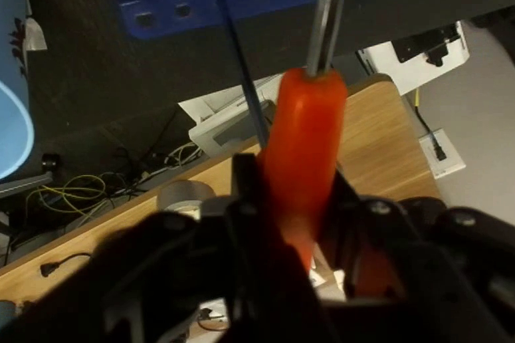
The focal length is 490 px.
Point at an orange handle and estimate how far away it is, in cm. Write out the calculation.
Pixel: (299, 154)
Edges: (261, 155), (335, 173)
Size in pixels = √((335 − 261)² + (173 − 155)²) = 76 px
Physical size ≈ 2.2 cm
Depth = focal length × physical size / size in pixels = 490 × 2.2 / 76 = 14.2 cm
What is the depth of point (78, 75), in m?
0.385
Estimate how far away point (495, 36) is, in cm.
127.1
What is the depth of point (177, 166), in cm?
171.2
